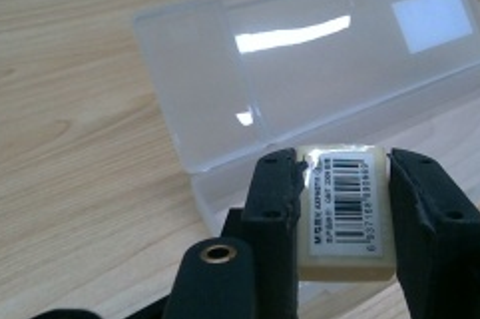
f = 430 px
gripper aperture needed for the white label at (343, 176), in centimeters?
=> 1.4 cm
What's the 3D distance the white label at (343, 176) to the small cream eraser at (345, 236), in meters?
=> 0.017 m
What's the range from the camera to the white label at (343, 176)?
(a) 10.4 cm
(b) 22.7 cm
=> (a) 10.4 cm
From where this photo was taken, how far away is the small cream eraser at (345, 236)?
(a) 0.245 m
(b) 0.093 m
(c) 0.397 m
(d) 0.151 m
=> (b) 0.093 m
